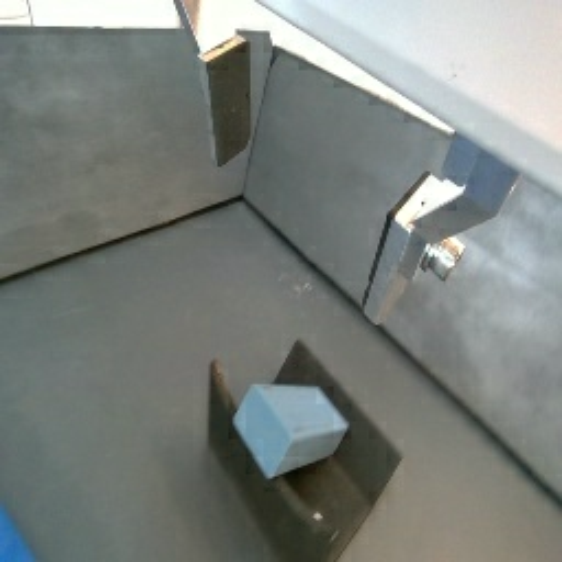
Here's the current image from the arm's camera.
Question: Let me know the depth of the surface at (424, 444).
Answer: Approx. 32.8 centimetres.

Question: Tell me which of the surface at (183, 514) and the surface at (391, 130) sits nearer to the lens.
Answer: The surface at (183, 514).

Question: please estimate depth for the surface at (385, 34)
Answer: Approx. 7.2 centimetres.

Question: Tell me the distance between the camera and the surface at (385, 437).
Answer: Approx. 28.1 centimetres.

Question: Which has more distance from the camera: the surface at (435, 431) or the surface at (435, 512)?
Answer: The surface at (435, 431).

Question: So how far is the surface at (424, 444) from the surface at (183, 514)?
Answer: Approx. 22.5 centimetres.

